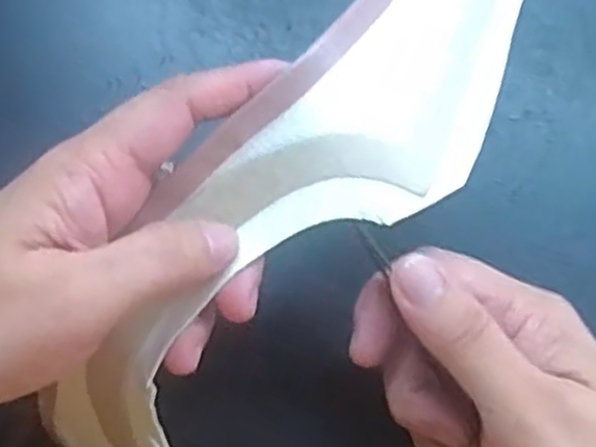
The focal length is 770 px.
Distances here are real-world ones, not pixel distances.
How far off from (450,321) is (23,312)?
0.12 m

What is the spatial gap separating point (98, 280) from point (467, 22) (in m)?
0.17

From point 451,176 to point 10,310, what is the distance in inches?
5.66

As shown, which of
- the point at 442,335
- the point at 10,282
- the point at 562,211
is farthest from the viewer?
the point at 562,211

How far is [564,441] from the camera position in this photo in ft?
0.69

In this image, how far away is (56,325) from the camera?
7.83 inches

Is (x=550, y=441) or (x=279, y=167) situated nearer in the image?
(x=550, y=441)

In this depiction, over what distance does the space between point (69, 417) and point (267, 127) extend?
0.13 m

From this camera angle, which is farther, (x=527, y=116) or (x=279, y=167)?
(x=527, y=116)

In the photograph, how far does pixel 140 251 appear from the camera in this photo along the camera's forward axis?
20.9cm

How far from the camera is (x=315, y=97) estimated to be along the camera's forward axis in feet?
0.77

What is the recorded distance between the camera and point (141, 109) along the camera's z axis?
0.726 ft

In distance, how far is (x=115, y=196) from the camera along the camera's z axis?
0.22 meters

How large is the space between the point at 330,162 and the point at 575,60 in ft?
0.50

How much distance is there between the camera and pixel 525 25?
0.33 m

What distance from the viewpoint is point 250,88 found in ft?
0.75

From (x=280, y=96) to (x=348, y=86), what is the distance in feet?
0.09

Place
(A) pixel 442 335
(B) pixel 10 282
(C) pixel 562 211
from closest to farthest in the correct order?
(B) pixel 10 282
(A) pixel 442 335
(C) pixel 562 211

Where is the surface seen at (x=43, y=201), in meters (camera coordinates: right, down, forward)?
(-0.070, -0.006, 0.207)

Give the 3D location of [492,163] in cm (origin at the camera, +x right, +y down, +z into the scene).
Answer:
(7.9, -2.5, 31.9)

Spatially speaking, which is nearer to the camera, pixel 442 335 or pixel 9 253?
pixel 9 253

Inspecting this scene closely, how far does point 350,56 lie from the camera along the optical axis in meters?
0.25

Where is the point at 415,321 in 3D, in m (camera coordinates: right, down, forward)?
(0.034, 0.029, 0.231)
